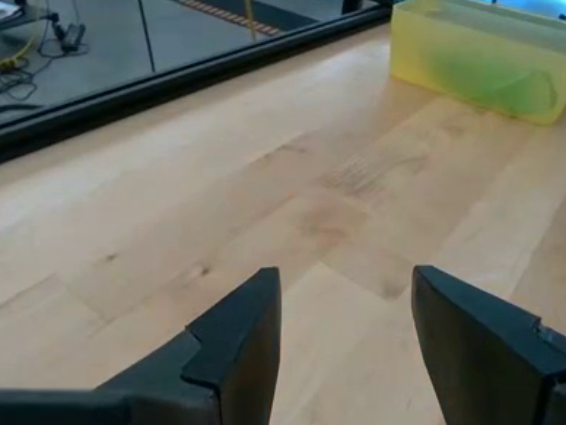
Q1. In the picture from the camera on the wrist, what's the up/down difference between the shallow yellow plastic basket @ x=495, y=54 and the gripper's direction line?
A1. 4.3cm up

Q2. Quick check: fingertips to the shallow yellow plastic basket, along the approach axis, how far?
A2. Around 34.9cm

